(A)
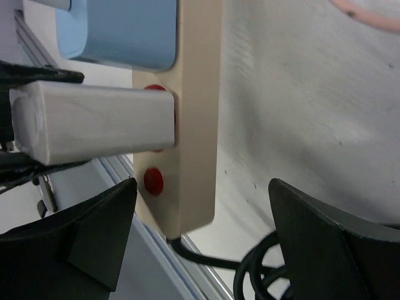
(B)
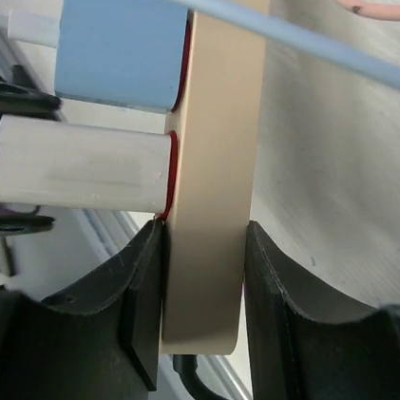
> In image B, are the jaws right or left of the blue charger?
right
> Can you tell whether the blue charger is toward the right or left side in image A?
left
